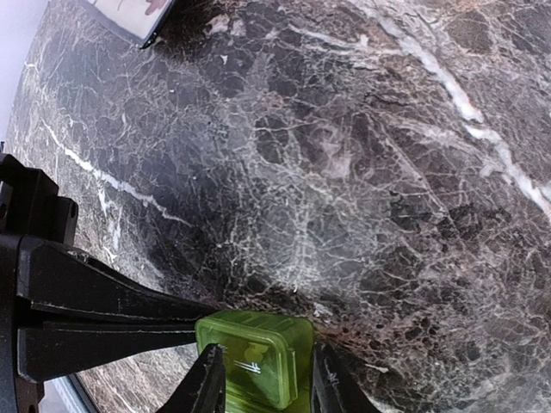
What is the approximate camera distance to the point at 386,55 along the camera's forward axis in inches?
3.42

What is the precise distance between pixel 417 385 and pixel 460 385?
1.6 cm

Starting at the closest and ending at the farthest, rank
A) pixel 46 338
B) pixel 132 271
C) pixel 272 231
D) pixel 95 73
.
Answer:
pixel 46 338, pixel 272 231, pixel 132 271, pixel 95 73

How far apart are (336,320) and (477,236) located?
56 mm

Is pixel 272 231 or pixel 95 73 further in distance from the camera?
pixel 95 73

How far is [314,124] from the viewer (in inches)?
4.00

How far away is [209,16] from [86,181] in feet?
0.473

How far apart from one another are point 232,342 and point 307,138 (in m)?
0.074

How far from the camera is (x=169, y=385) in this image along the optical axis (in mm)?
148

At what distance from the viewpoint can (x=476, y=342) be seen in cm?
7.3

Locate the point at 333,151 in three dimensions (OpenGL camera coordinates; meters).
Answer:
(0.023, 0.019, -0.098)

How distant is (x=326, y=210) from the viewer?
10.0 cm

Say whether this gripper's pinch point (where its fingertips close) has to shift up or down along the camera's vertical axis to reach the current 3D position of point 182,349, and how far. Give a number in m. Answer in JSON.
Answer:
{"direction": "down", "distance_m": 0.023}

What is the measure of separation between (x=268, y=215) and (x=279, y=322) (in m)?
0.040

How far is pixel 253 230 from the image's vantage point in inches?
4.54

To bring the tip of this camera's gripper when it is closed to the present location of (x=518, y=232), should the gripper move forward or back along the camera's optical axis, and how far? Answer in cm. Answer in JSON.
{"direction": "back", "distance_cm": 2.6}

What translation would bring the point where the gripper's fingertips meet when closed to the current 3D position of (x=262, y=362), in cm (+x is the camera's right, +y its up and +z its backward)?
(-0.2, 0.4, 1.2)

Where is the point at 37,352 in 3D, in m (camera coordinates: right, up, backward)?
(-0.072, -0.046, -0.065)

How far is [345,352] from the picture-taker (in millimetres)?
96

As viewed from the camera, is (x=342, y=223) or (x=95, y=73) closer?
(x=342, y=223)

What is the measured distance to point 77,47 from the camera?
0.218 metres

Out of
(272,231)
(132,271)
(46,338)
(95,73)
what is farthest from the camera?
(95,73)

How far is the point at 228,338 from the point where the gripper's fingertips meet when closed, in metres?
0.017

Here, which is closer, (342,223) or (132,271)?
(342,223)

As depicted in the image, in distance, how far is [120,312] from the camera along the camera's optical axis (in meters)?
0.087

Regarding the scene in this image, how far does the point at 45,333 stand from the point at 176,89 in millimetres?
124

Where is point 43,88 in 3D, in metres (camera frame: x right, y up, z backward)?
(-0.276, 0.146, -0.270)
